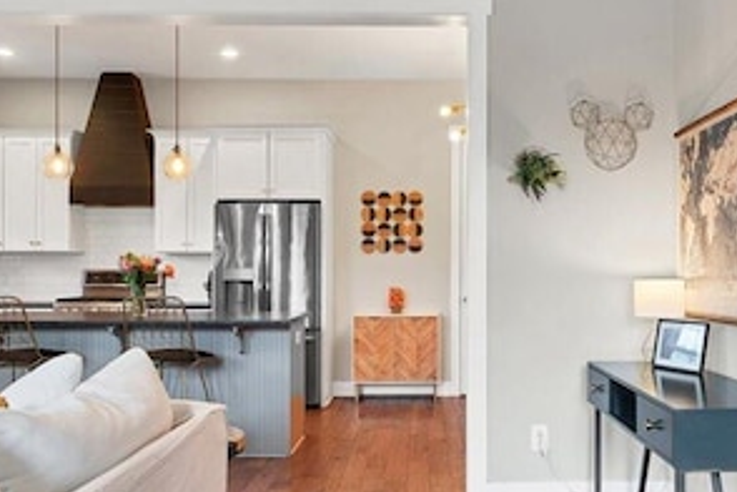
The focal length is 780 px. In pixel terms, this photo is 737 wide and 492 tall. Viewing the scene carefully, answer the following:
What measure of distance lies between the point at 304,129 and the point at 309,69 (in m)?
0.54

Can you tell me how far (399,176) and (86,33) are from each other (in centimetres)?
291

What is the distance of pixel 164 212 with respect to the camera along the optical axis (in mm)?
7331

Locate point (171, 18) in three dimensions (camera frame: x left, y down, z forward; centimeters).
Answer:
(96, -112, 401)

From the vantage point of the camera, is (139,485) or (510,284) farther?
(510,284)

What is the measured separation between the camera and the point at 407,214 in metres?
7.44

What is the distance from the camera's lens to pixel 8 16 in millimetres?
3981

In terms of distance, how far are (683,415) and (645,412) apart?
364mm

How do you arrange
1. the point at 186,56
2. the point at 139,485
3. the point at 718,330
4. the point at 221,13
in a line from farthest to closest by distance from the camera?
the point at 186,56 → the point at 221,13 → the point at 718,330 → the point at 139,485

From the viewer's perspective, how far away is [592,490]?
3668 millimetres

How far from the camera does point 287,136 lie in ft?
23.2

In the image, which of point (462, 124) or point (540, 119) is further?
point (462, 124)

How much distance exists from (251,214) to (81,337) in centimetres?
200

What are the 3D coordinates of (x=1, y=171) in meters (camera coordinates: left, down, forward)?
(3.35, -0.67, 7.48)

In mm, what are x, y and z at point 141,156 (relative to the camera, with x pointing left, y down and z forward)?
(2047, -806, 7342)

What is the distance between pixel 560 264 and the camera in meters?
3.75

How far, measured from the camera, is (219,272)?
6811mm

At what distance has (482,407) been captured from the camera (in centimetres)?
373

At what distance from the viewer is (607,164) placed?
375 centimetres

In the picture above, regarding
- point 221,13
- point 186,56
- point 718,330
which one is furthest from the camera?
point 186,56

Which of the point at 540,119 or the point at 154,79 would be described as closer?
the point at 540,119

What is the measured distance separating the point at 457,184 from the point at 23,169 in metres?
4.00

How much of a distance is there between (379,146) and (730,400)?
527 cm
